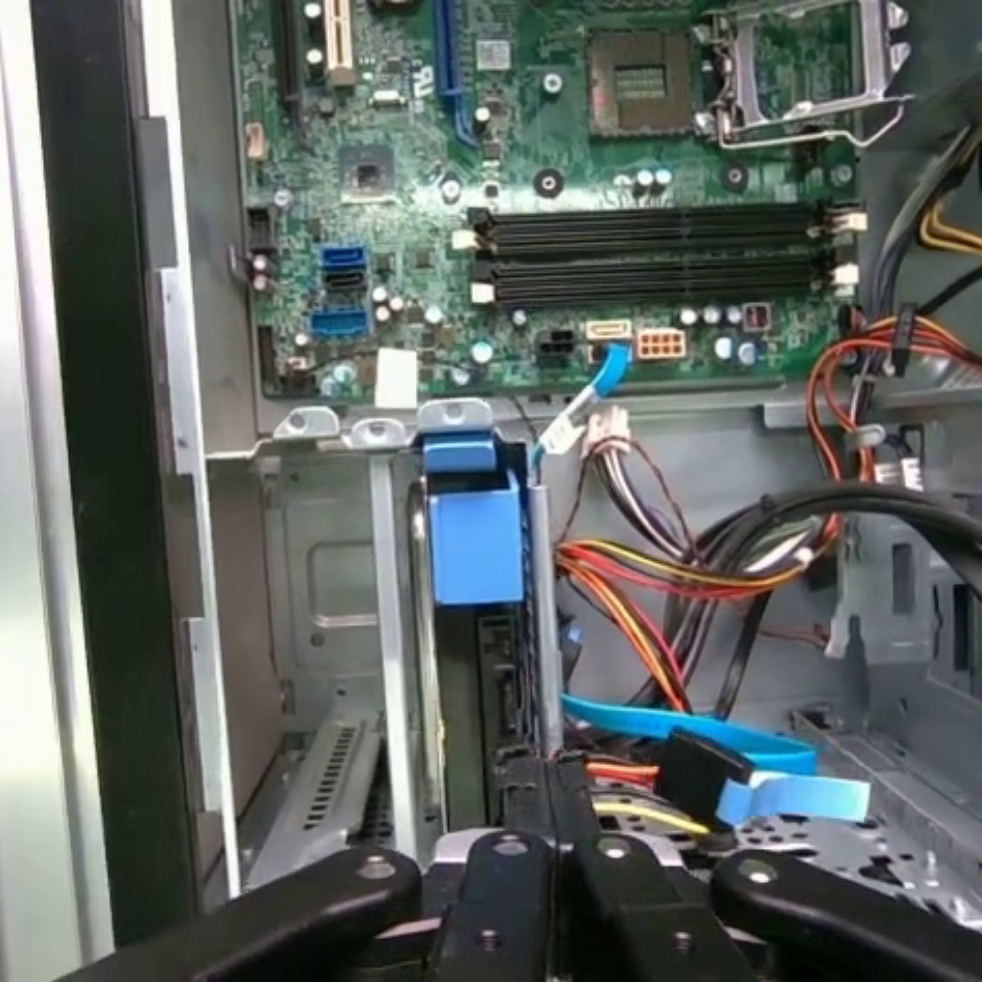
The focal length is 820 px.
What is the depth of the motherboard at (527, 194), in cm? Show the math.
Real span ≈ 24.5 cm
Edges: (245, 194), (854, 194)
Apparent span = 854 - 245 = 609 px
Depth = focal length × real span / apparent span = 820 × 24.5 / 609 = 33.0 cm
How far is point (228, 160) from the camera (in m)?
0.311
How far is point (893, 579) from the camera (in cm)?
29.9
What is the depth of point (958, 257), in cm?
34.3
